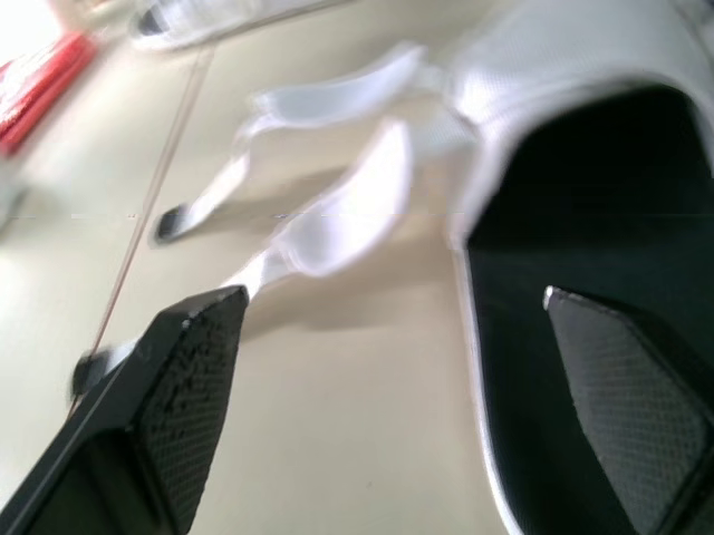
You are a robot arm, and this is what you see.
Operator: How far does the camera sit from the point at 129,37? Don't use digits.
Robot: forty-three centimetres
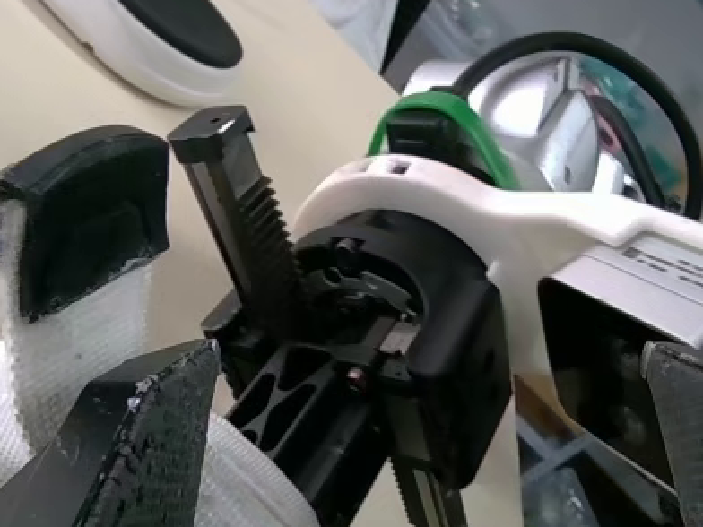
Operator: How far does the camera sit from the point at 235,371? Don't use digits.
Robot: sixteen centimetres
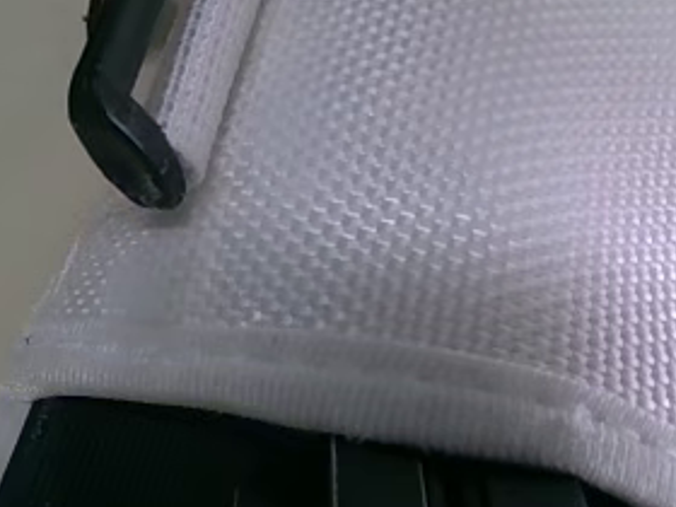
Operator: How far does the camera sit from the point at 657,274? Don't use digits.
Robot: eight centimetres
